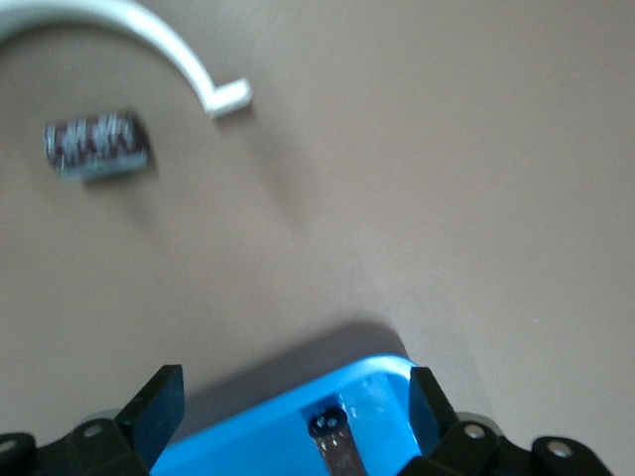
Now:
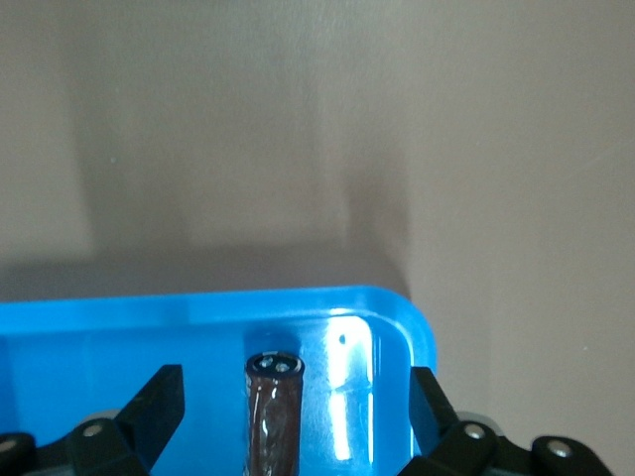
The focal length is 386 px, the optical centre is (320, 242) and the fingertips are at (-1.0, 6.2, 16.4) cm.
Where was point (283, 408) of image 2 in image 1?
[344, 449]
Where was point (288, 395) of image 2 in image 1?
[343, 439]
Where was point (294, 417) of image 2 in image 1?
[353, 451]
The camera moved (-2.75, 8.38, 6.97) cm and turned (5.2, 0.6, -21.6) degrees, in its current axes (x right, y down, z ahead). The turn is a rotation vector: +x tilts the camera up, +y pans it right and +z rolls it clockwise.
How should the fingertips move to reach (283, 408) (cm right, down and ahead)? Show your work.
Match in image 1: (344, 449)
Lens distortion: small
Without the rotation = (344, 449) rotated by (-5.2, -0.6, 21.6) degrees = (252, 489)
Shift in y = 489 − 408 = 81 px
Pixels from centre = 489 − 242 = 247 px
Depth = (focal length × move down − pixels from centre × move ahead) / shift = (386 × 8.38 − 247 × 6.97) / 81 = (3234.68 − 1721.59) / 81 = 1513.09 / 81 = 18.7 cm
Right of the camera = (x − centre x) × depth / focal length = (283 − 320) × 18.7 / 386 = -1.8 cm
Down from the camera = (y − centre y) × depth / focal length = (408 − 242) × 18.7 / 386 = 8.0 cm
From the fingertips = (right, down, depth) − fingertips = (-1.8, 8.0, 18.7) − (-1.0, 6.2, 16.4) = (-0.8, 1.8, 2.3) cm
Between the fingers? no
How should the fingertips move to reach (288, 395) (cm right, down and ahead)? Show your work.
Match in image 1: (343, 439)
Lens distortion: small
Without the rotation = (343, 439) rotated by (-5.2, -0.6, 21.6) degrees = (255, 478)
Shift in y = 478 − 395 = 83 px
Pixels from centre = 478 − 242 = 236 px
Depth = (focal length × move down − pixels from centre × move ahead) / shift = (386 × 8.38 − 236 × 6.97) / 83 = (3234.68 − 1644.92) / 83 = 1589.76 / 83 = 19.2 cm
Right of the camera = (x − centre x) × depth / focal length = (288 − 320) × 19.2 / 386 = -1.6 cm
Down from the camera = (y − centre y) × depth / focal length = (395 − 242) × 19.2 / 386 = 7.6 cm
From the fingertips = (right, down, depth) − fingertips = (-1.6, 7.6, 19.2) − (-1.0, 6.2, 16.4) = (-0.6, 1.4, 2.8) cm
Between the fingers? no
